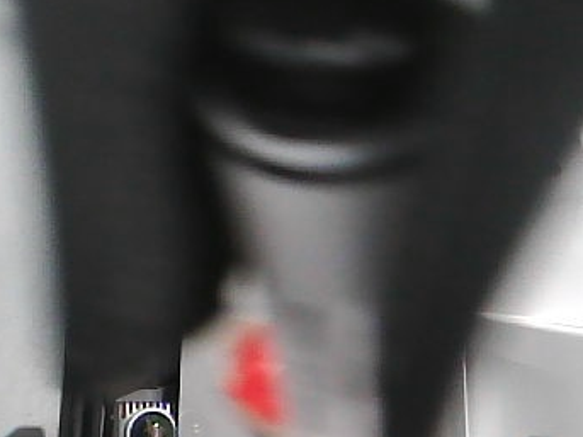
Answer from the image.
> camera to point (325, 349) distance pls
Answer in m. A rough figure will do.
around 0.07 m
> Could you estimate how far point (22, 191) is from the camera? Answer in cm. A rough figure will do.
around 99 cm
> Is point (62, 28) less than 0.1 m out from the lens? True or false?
true
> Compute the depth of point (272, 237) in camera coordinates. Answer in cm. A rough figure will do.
around 7 cm
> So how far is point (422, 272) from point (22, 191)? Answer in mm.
around 987 mm
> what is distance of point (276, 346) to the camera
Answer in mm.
around 82 mm
